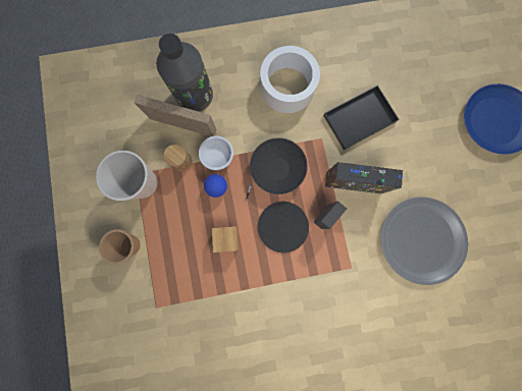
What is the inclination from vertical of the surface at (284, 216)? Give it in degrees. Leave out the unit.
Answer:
90
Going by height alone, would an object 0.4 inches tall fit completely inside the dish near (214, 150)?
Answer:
yes
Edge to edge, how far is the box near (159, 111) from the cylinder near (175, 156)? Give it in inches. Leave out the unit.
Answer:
1.6
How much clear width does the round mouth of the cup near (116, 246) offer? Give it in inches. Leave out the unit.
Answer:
1.9
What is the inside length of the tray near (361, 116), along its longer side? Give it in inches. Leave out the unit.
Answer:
4.3
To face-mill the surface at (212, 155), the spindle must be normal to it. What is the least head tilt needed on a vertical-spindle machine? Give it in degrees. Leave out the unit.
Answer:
1
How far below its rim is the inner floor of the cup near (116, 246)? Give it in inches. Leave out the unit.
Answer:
1.9
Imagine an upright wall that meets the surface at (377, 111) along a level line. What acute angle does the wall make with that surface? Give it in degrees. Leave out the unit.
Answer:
90
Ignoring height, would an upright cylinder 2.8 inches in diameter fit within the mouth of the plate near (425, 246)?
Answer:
yes
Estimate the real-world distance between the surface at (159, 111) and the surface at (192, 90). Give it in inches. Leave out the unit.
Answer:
2.5
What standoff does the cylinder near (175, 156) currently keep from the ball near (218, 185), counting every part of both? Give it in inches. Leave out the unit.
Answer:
1.6
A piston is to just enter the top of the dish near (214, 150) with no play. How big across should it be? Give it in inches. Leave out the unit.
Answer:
2.1
